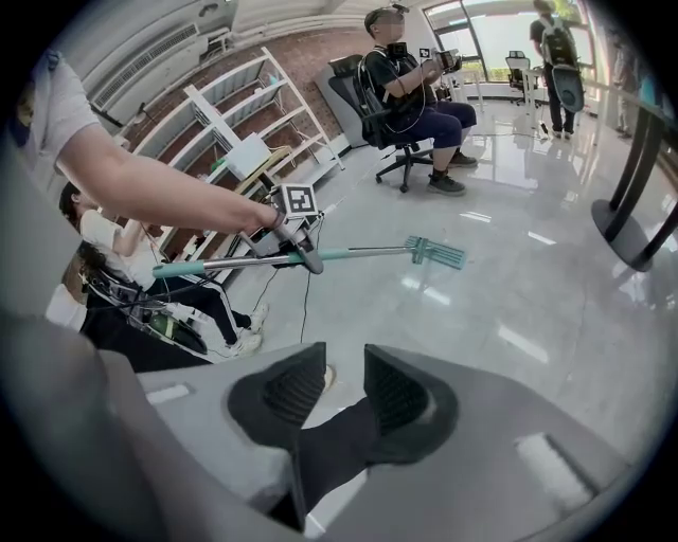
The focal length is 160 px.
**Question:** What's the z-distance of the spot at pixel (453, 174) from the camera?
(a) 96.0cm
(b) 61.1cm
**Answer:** a

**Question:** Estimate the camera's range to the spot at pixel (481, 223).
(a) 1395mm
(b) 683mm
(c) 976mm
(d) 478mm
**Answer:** b

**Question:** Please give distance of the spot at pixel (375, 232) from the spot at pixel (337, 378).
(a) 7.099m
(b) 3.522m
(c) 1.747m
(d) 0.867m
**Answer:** d

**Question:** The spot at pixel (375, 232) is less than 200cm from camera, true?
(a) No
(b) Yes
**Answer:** b

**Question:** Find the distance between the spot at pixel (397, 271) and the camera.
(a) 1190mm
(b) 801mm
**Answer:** b

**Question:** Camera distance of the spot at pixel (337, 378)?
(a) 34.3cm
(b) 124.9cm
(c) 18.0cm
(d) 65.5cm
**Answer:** d

